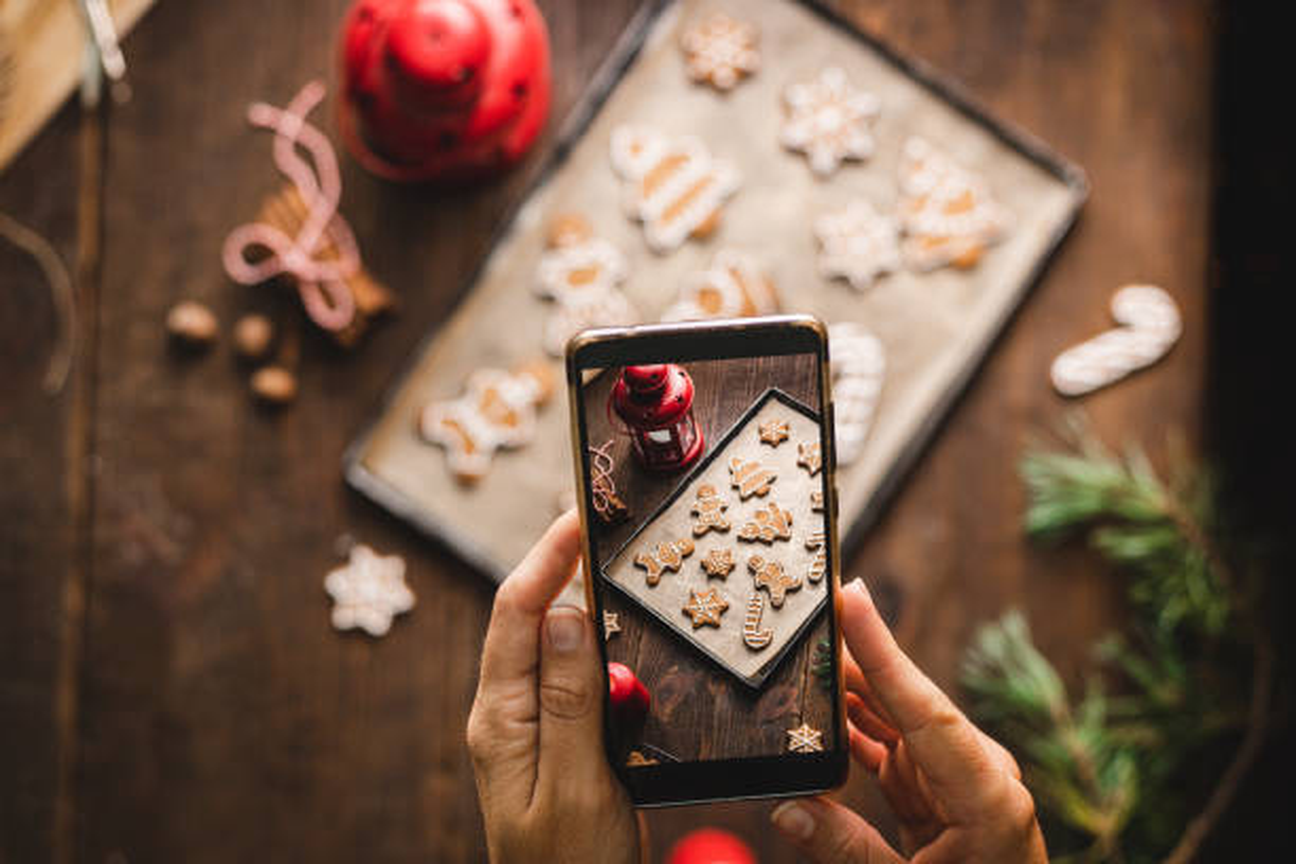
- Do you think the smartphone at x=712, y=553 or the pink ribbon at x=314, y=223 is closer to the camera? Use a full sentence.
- Between the smartphone at x=712, y=553 and the pink ribbon at x=314, y=223, the one that comes first in depth is the smartphone.
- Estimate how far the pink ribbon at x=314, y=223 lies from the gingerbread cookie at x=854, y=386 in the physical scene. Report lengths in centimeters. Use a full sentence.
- A string stretched from the gingerbread cookie at x=854, y=386 to the pink ribbon at x=314, y=223 would measure 24.8 centimeters.
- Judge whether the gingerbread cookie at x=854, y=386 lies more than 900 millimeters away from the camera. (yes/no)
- no
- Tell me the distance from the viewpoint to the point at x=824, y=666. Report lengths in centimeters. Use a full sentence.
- Seen from the camera, the point at x=824, y=666 lies at a depth of 41.1 centimeters.
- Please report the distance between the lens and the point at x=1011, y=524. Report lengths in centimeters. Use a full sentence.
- The distance from the camera to the point at x=1011, y=524 is 54.4 centimeters.
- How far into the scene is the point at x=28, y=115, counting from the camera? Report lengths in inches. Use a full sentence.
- The point at x=28, y=115 has a depth from the camera of 21.7 inches.
